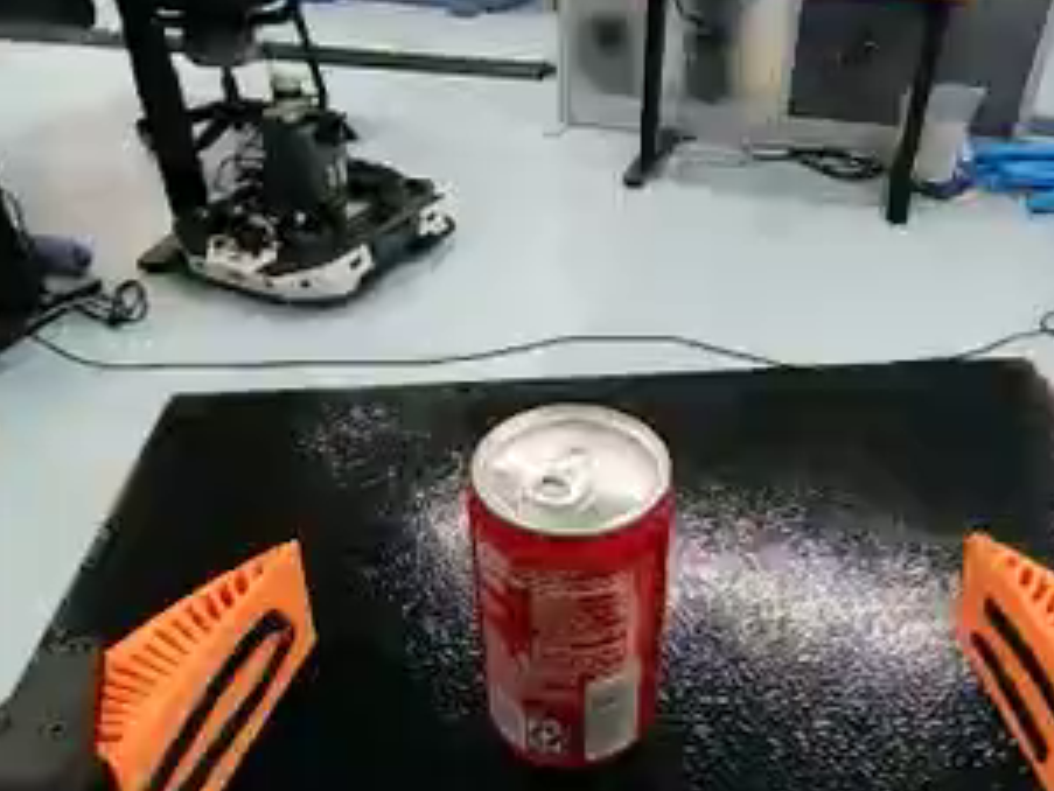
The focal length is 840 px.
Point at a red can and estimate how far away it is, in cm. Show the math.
Pixel: (576, 642)
Edges: (474, 586), (667, 586)
Apparent size = 667 - 474 = 193 px
Real size ≈ 5.2 cm
Depth = focal length * real size / apparent size = 840 * 5.2 / 193 = 22.6 cm
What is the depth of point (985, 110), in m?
3.009
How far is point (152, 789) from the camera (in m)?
0.126
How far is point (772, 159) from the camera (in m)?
3.168
